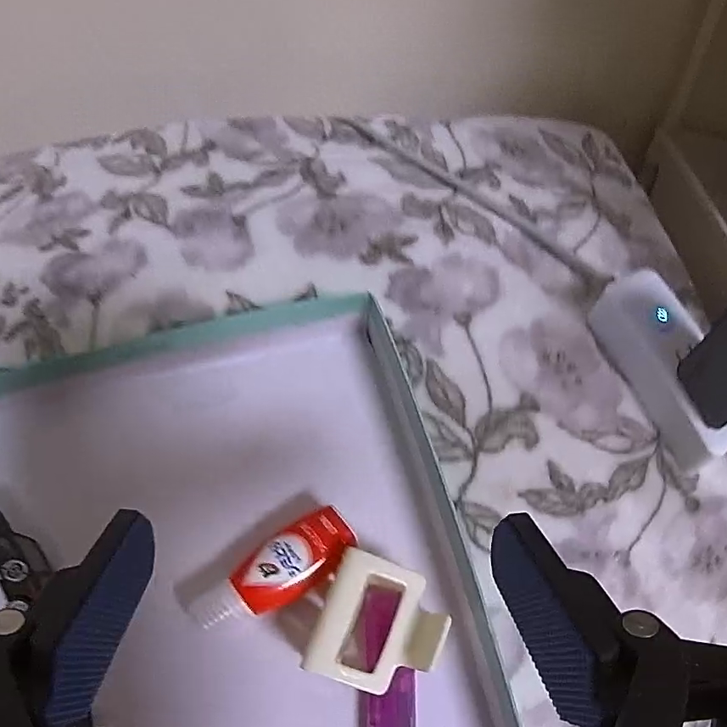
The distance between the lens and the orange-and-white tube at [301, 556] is 197 millimetres.
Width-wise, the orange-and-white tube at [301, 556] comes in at 25 millimetres.
